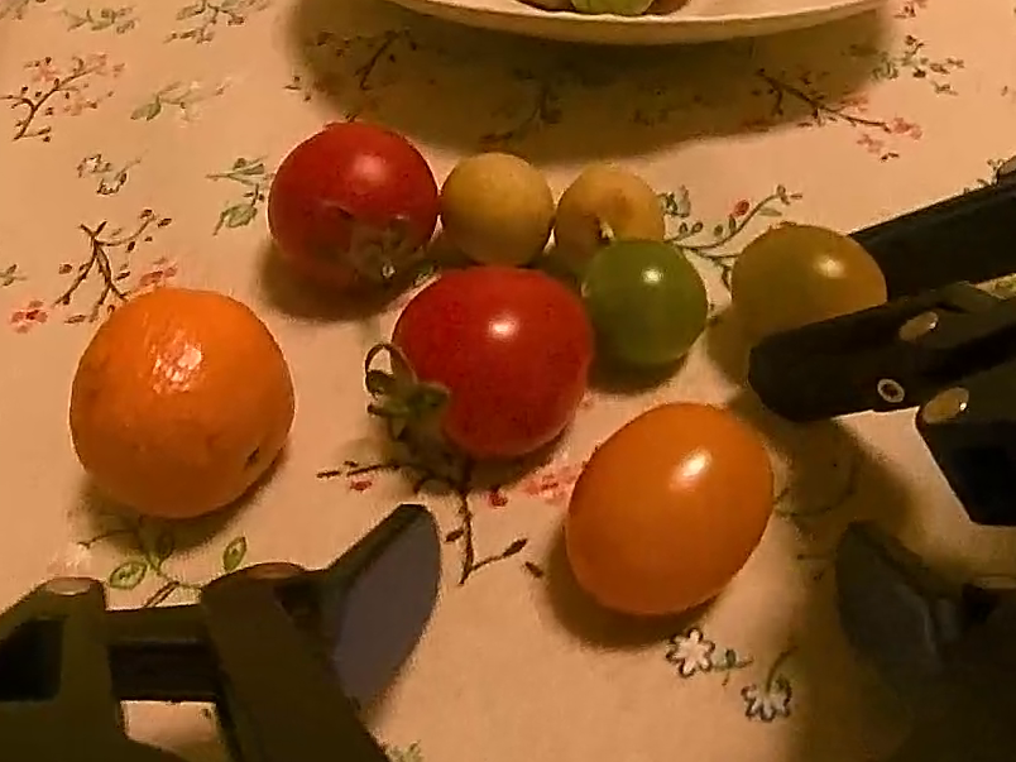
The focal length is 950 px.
Operator: Can you tell me if the orange tomato located at x=670, y=507 is too wide for a gripper that opens to 20mm?
A. Yes
B. No
Robot: A.
Operator: in the picture, is the orange tomato located at x=670, y=507 down or up relative to the green tomato located at x=645, y=301?
A. down
B. up
Robot: A.
Operator: Which direction must the orange tomato located at x=670, y=507 be moved, horizontally, to be centred in the photograph?
A. left
B. right
Robot: A.
